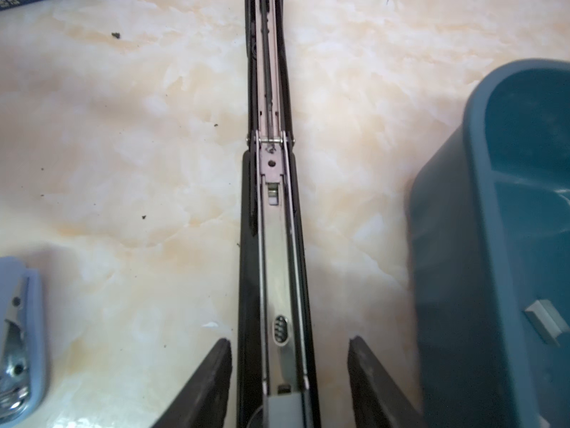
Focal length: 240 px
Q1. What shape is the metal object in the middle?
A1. Long and narrow

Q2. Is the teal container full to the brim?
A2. No, it's mostly empty

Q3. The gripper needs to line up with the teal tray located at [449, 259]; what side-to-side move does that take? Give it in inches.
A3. Right 2.6 inches.

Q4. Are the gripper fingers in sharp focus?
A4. The dark gripper fingers at the bottom look blurry.

